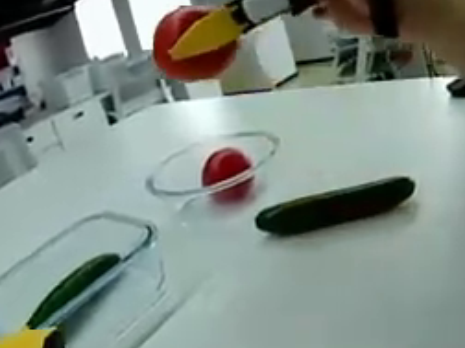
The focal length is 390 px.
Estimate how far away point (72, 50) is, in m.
5.730
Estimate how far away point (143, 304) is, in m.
0.341
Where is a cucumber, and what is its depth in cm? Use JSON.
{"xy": [336, 207], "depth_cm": 38.4}
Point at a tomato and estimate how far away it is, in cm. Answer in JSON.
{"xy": [205, 65], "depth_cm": 30.6}
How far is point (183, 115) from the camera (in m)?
1.045
